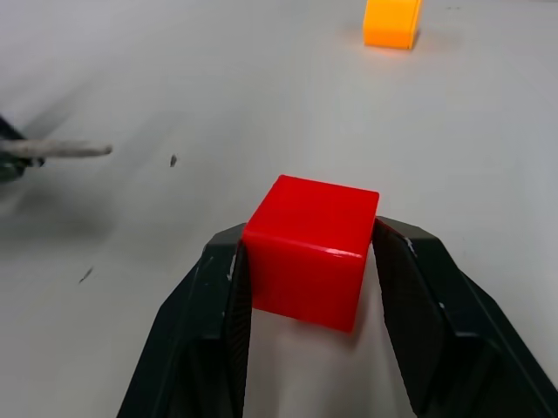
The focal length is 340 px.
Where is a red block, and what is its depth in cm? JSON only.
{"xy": [310, 247], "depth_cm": 7.8}
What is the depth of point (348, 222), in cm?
8.4
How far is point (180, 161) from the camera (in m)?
0.159
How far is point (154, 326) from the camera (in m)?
0.062
